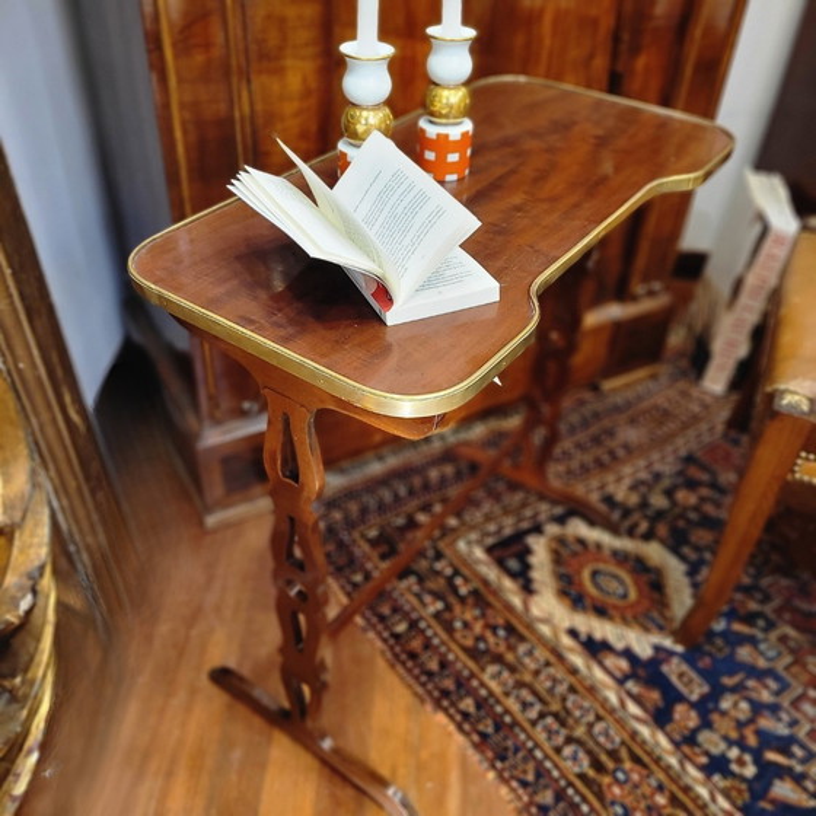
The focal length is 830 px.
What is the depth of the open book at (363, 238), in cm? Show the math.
Opposite edges: (279, 141), (474, 308)
Actual size ≈ 31.1 cm
Size in the image = sqrt((474 - 279)^2 + (308 - 141)^2) = 257 px
Distance from the camera = focal length * actual size / size in the image = 830 * 31.1 / 257 = 100.4 cm
